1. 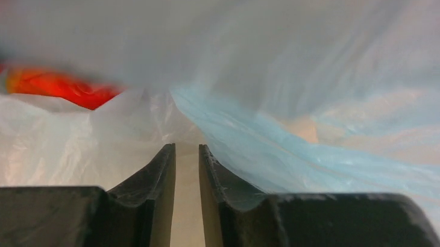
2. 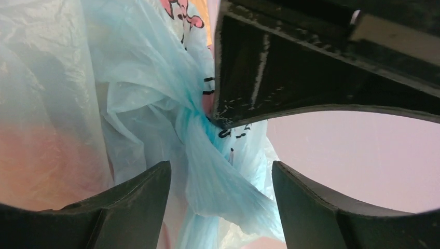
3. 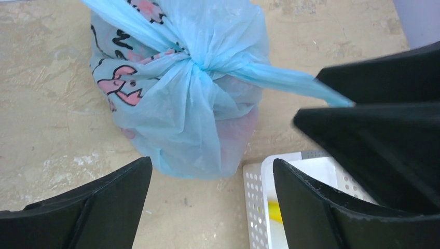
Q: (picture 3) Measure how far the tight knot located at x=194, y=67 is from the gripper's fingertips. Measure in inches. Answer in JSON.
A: {"estimate_in": 4.5}
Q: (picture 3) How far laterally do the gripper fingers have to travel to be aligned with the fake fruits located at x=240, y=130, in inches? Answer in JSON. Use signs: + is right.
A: {"right_in": 1.2}
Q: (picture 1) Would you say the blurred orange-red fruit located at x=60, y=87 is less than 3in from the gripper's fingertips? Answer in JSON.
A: {"estimate": false}
